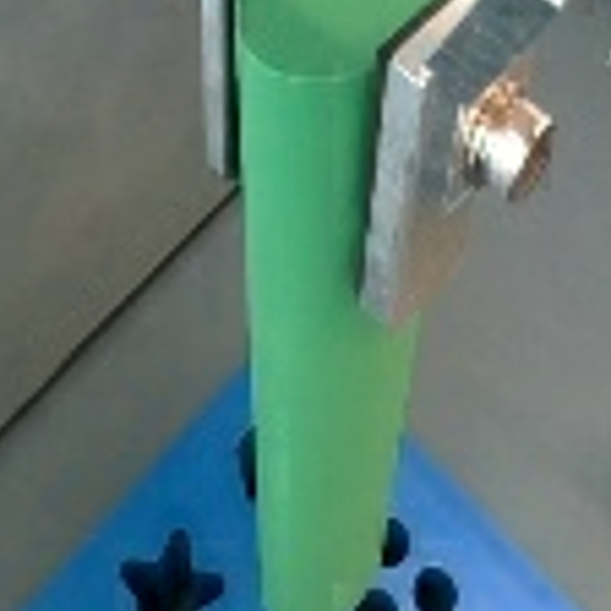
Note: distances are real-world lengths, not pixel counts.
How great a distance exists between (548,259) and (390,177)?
405mm

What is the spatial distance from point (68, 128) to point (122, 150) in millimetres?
32

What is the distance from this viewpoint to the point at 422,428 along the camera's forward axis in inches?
17.87

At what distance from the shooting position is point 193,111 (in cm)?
50.5

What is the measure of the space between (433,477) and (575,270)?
0.171 metres

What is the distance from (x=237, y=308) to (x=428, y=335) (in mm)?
108

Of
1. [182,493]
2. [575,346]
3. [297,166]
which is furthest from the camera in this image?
[575,346]

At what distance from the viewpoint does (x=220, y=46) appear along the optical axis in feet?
0.459

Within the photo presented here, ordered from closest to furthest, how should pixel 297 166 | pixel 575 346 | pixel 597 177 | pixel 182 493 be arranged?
pixel 297 166, pixel 182 493, pixel 575 346, pixel 597 177

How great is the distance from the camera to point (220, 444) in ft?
1.283

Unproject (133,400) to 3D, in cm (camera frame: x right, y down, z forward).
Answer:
(-9.3, 3.9, 46.0)

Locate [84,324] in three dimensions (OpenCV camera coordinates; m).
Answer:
(-0.122, 0.008, 0.469)

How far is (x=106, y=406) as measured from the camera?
45.8 centimetres

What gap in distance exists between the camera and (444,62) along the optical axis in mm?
113

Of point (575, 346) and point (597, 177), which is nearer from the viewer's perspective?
point (575, 346)

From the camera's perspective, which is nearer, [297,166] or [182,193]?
[297,166]

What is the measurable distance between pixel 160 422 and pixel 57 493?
6.0 cm

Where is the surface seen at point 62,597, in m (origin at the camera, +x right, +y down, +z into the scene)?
(-0.104, 0.093, 0.356)

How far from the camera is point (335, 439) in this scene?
17.7 cm

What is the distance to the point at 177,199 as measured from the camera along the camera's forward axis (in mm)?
501

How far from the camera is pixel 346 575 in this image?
0.714 ft

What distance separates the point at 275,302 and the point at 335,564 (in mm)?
77
